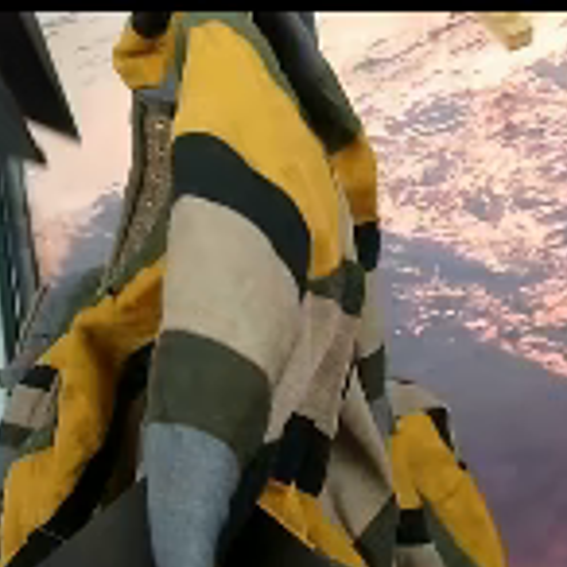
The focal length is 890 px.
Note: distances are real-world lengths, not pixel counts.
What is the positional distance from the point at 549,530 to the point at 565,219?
221 millimetres

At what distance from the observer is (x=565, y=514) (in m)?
0.438

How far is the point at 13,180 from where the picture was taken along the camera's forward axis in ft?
2.408

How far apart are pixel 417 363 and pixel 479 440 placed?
0.064m

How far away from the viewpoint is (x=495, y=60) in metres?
0.715

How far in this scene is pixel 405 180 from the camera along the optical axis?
639 millimetres

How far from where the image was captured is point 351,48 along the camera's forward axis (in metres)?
0.772

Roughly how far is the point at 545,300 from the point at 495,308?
0.028 metres

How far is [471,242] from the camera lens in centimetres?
58.4

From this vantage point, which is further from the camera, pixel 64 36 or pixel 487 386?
pixel 64 36

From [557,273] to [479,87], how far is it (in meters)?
0.200

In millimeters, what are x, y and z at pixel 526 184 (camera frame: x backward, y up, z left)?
(-612, 63, -156)

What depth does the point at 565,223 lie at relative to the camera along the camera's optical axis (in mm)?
579

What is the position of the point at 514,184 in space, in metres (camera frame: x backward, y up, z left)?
(-0.614, 0.063, -0.149)

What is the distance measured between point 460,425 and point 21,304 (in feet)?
1.046

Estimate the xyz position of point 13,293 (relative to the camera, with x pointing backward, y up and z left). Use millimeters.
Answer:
(-635, -6, 196)

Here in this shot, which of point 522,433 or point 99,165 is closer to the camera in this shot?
point 522,433

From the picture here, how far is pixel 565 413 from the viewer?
479 mm

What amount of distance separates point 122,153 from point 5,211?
105mm

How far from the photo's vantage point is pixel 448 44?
74.2cm

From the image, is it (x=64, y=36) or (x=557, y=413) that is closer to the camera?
(x=557, y=413)
